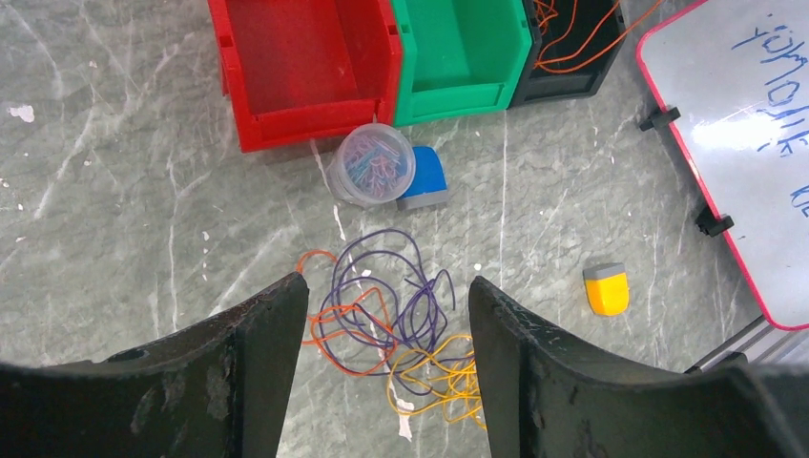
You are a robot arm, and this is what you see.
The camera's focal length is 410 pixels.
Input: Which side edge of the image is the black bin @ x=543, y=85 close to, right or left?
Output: Right.
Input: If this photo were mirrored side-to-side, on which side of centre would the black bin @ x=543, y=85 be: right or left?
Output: Left.
